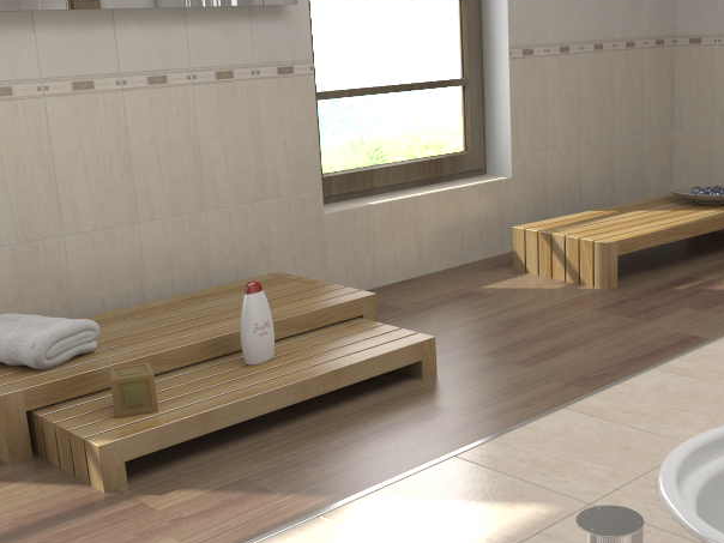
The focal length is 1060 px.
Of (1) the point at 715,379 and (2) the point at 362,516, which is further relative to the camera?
(1) the point at 715,379

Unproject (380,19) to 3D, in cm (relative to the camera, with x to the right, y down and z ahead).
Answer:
(9, -120, 512)

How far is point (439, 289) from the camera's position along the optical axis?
496cm

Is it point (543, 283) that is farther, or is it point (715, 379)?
point (543, 283)

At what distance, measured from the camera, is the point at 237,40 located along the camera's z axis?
440cm

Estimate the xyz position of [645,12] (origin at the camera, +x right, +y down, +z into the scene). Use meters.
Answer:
(1.66, -1.52, 6.16)

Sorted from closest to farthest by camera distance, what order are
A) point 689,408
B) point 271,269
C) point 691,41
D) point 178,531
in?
point 178,531 < point 689,408 < point 271,269 < point 691,41

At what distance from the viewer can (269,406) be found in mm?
3302

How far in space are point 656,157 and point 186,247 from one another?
3.31 metres

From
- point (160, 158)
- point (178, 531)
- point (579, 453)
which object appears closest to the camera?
point (178, 531)

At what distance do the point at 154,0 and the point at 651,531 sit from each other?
2679mm

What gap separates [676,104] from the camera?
6.46 m

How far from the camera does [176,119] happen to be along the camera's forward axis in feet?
14.0

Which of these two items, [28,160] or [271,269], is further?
[271,269]

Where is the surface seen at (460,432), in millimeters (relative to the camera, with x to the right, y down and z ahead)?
(302, 491, 3219)

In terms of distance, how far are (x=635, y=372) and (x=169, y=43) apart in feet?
7.10

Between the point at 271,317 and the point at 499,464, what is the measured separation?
1.01 metres

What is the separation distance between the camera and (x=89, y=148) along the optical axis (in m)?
4.05

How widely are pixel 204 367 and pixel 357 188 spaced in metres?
1.79

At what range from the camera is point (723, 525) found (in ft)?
9.84

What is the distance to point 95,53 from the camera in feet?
13.2

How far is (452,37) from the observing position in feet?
17.9

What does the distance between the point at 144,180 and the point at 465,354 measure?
1.41m
